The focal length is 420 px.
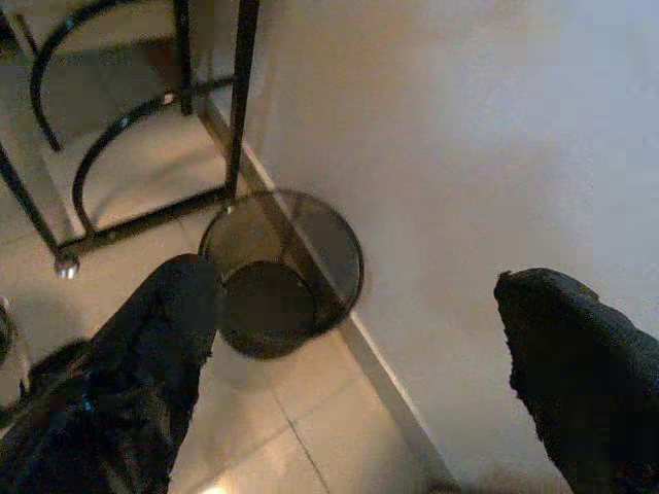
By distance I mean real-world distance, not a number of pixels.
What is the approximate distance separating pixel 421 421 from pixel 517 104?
58.3 cm

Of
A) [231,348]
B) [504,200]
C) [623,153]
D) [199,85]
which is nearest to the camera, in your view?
[623,153]

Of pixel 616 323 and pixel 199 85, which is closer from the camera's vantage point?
pixel 616 323

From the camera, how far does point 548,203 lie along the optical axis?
0.369 meters

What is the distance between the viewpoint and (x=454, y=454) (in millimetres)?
692

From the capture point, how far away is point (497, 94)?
14.50 inches

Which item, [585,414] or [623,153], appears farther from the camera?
[623,153]

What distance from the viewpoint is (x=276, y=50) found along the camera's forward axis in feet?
2.138

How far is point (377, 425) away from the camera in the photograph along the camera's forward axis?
792mm

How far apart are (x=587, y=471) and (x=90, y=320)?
2.714ft

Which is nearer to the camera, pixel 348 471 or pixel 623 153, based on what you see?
pixel 623 153

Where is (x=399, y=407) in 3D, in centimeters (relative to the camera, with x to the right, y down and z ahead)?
(13.1, 30.8, 78.2)

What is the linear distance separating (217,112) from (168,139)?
123 mm

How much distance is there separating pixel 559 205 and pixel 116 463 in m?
0.385

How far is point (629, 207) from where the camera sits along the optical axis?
31.3 centimetres

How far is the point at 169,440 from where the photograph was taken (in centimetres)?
6.9

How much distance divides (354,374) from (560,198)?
57.6cm

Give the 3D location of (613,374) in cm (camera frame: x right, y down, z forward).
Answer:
(4.4, 2.0, 6.5)

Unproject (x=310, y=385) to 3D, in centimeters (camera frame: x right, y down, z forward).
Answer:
(-3.7, 27.2, 79.9)

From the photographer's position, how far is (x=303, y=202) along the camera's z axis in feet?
2.426

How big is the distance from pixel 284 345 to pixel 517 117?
529mm

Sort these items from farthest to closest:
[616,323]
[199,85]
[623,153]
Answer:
[199,85] > [623,153] > [616,323]

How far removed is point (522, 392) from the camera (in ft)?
0.299
